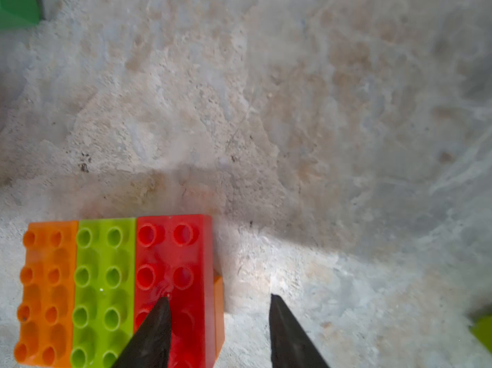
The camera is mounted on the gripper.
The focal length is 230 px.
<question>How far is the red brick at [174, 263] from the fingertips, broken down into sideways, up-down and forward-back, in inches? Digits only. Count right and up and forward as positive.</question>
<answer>(-0.8, 0.4, 0.5)</answer>
